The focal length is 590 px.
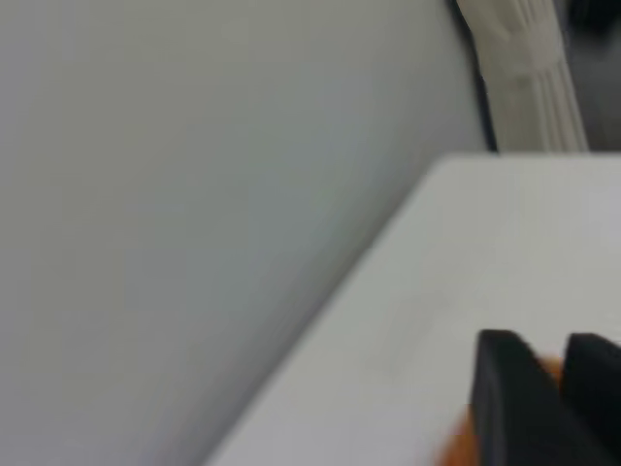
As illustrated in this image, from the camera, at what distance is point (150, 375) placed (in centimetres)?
63.8

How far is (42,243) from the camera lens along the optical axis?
522mm

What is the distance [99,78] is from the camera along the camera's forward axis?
1.744 feet

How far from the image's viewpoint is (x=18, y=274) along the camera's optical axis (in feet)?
1.68

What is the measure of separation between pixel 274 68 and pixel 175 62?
0.431 feet

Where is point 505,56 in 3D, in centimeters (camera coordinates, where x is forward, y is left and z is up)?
(100.5, -31.5, 30.7)

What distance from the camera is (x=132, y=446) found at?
64.0cm

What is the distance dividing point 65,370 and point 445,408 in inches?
21.41

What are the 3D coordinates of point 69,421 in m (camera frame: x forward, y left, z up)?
(0.579, 0.239, -0.176)

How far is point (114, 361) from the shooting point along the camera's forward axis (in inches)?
23.65

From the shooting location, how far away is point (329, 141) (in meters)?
0.77

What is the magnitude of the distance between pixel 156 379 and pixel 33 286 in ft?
0.59

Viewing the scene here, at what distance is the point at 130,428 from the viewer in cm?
63.3

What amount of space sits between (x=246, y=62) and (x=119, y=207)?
212mm

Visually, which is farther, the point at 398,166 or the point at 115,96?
the point at 398,166

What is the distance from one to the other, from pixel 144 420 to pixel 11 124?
0.33 m

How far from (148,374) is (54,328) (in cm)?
12.4

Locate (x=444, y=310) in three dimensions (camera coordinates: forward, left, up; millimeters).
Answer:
(686, -147, -82)

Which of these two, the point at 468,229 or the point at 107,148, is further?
the point at 468,229

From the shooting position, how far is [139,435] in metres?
0.64
